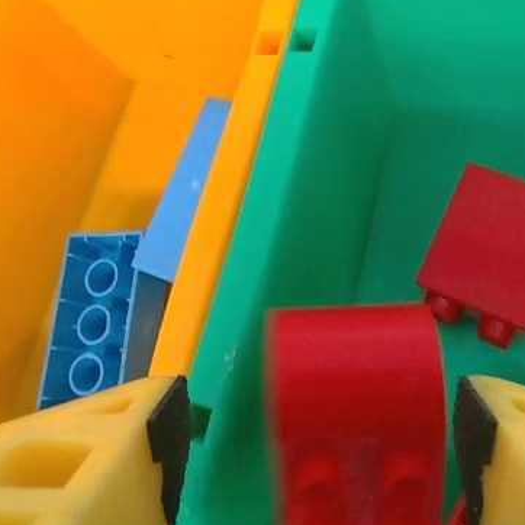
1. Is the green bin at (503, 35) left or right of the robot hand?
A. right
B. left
A
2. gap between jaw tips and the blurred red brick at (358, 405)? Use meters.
0.010 m
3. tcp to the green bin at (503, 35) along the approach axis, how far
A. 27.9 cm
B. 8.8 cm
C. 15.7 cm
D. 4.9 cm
B
